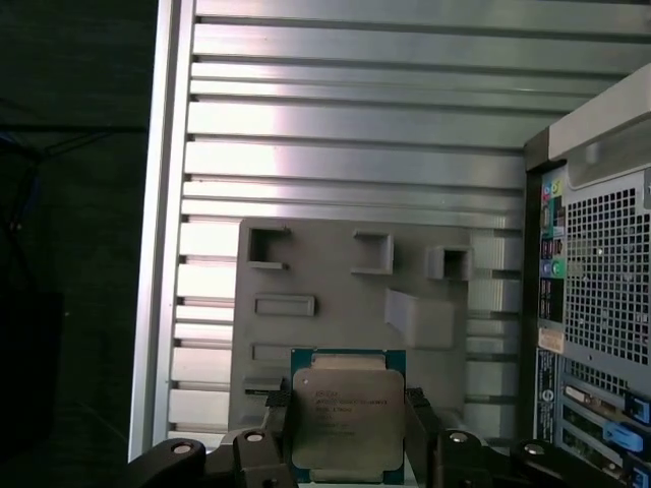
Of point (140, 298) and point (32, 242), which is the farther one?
point (32, 242)

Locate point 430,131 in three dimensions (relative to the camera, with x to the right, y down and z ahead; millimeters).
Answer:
(105, -114, 393)

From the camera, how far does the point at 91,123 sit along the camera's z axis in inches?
49.61

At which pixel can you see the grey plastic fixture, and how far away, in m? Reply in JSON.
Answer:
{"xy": [346, 276], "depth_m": 0.380}

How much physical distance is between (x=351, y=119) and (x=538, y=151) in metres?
0.172

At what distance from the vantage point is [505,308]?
384 millimetres

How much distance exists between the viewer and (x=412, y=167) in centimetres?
39.2

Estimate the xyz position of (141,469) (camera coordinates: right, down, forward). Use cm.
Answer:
(-4.2, 5.2, 9.3)

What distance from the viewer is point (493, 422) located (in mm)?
379

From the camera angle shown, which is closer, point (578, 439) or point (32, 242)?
point (578, 439)

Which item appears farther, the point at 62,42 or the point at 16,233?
the point at 62,42

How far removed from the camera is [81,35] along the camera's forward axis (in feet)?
4.193

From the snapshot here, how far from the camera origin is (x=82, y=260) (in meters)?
1.236

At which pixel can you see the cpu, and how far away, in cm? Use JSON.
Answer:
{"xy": [348, 412], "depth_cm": 15.1}

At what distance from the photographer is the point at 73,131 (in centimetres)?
107.0

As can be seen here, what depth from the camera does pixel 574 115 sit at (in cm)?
30.0

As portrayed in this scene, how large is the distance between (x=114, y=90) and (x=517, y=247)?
1318 mm

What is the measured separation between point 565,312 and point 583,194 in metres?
0.096

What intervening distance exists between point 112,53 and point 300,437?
4.842 feet
